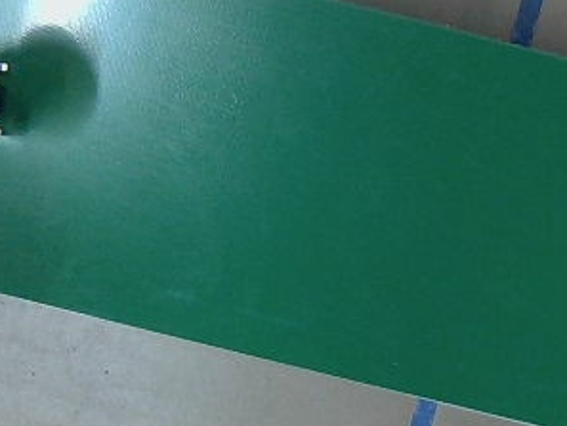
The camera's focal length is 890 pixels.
Q1. What distance separates the spot at (302,75) from the camera? (in m) Reply in plain English.
A1. The z-distance from the camera to the spot at (302,75) is 0.364 m.

Q2. What is the distance between the camera and the spot at (69,201)? (in m) Reply in plain English.
A2. Along the camera's viewing axis, the spot at (69,201) is 0.382 m out.

Q3. Assess if the spot at (562,266) is at a larger distance from the camera than the spot at (153,421). Return a boolean.
A3. False

Q4. What distance separates the spot at (361,214) from the camera? (in m) Reply in plain English.
A4. The distance between the camera and the spot at (361,214) comes out to 0.364 m.

Q5. Quick check: how far is the spot at (562,266) from the spot at (69,201)? (in m) Reply in plain English.
A5. The real-world distance between the spot at (562,266) and the spot at (69,201) is approximately 0.204 m.

Q6. What depth would a depth sensor at the camera report for the spot at (199,2)? (in m) Reply in plain English.
A6. The z-distance from the camera to the spot at (199,2) is 0.369 m.

